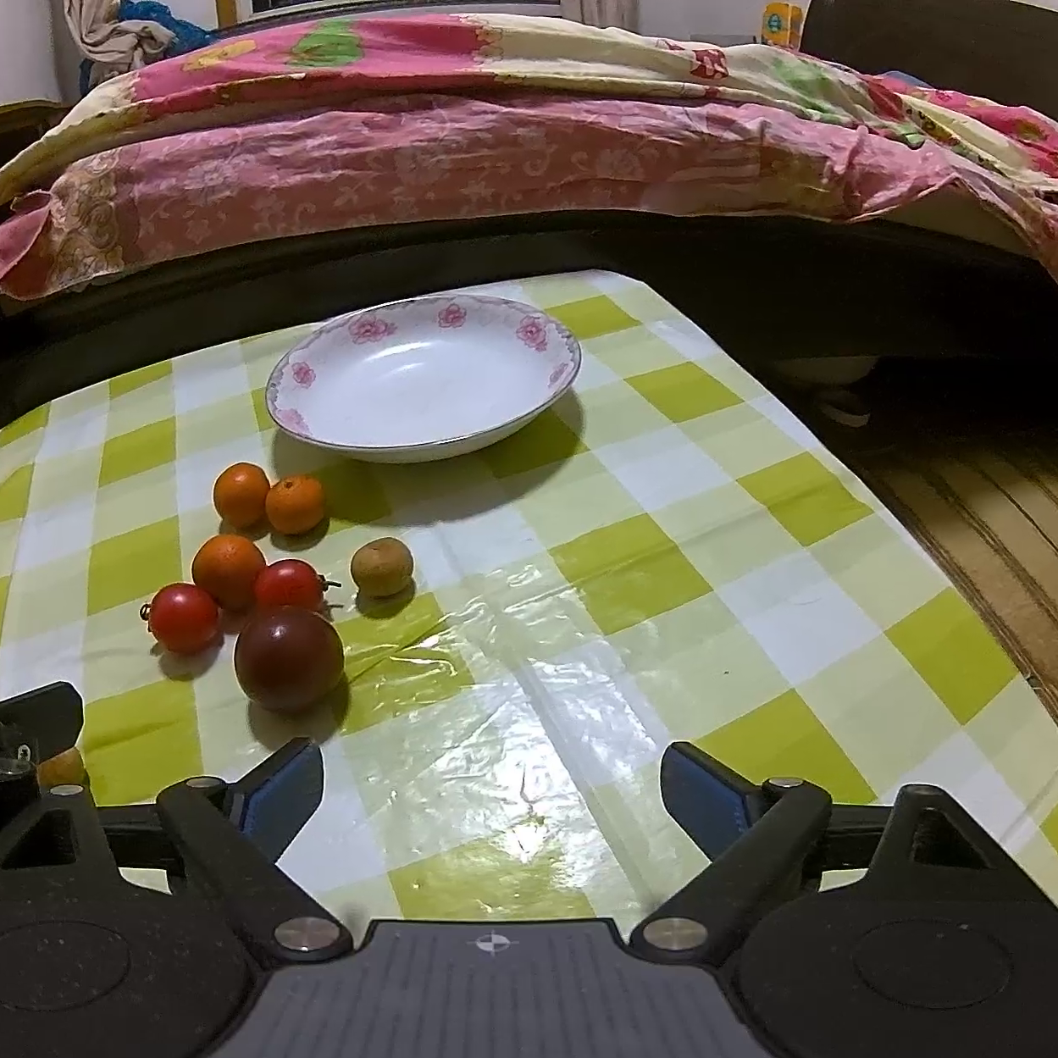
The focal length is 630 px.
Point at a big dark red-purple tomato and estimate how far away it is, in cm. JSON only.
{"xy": [290, 661], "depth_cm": 21.3}
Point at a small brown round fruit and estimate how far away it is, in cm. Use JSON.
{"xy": [383, 564], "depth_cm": 25.8}
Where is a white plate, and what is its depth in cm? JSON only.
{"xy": [423, 384], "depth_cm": 37.2}
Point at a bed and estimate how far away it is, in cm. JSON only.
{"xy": [492, 151], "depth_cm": 40.0}
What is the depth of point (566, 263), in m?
0.471
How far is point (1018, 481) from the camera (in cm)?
73.3
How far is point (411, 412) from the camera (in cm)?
35.2
